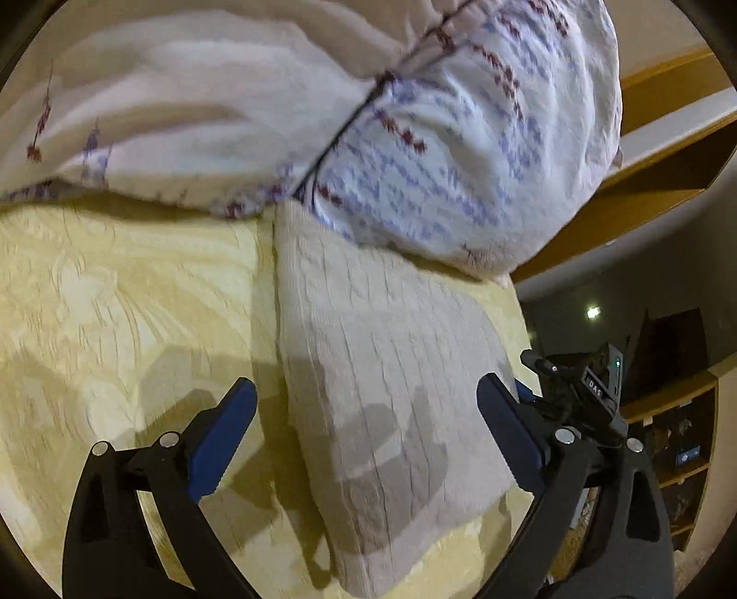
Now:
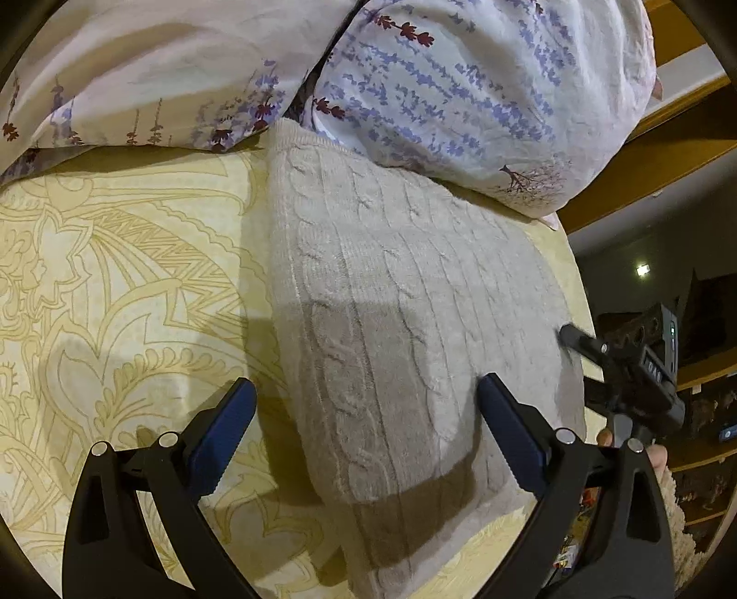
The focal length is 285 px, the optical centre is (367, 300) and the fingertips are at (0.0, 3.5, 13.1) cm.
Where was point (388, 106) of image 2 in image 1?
[379, 202]
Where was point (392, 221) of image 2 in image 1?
[375, 306]
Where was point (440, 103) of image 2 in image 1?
[420, 201]
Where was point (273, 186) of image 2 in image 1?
[285, 269]
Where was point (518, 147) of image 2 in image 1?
[478, 231]
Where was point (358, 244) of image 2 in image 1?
[352, 329]
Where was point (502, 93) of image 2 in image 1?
[472, 191]
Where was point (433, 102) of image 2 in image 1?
[415, 200]
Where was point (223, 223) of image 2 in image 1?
[237, 291]
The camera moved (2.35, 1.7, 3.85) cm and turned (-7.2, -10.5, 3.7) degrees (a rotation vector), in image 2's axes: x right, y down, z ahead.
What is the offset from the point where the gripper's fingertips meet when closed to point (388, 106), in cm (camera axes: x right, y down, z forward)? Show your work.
In image 1: (379, 202)
Lens distortion: too large to triangulate
Depth ≈ 13.0 cm
Right of the camera ≈ 1.1 cm
Down from the camera ≈ -10.6 cm
From the fingertips = (right, down, depth) - fingertips = (1.1, -10.6, 13.0) - (0.0, 3.5, 13.1) = (1.1, -14.1, -0.1) cm
Between the fingers? no
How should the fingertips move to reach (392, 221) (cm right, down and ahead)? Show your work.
In image 1: (375, 306)
Lens distortion: small
Without the rotation = (375, 306) rotated by (7.2, 10.5, -3.7) degrees = (428, 267)
Parallax in y = 267 - 221 = 46 px
Pixels from centre = 267 - 300 = -33 px
Depth = (focal length · move down - pixels from centre · move ahead) / parallax = (285 · 1.7 - (-33) · 3.85) / 46 = (484.5 - (-127.05)) / 46 = 611.55 / 46 = 13.3 cm
Right of the camera = (x - centre x) · depth / focal length = (392 - 367) · 13.3 / 285 = 1.2 cm
Down from the camera = (y - centre y) · depth / focal length = (221 - 300) · 13.3 / 285 = -3.7 cm
From the fingertips = (right, down, depth) - fingertips = (1.2, -3.7, 13.3) - (0.0, 3.5, 13.1) = (1.2, -7.2, 0.2) cm
Between the fingers? no
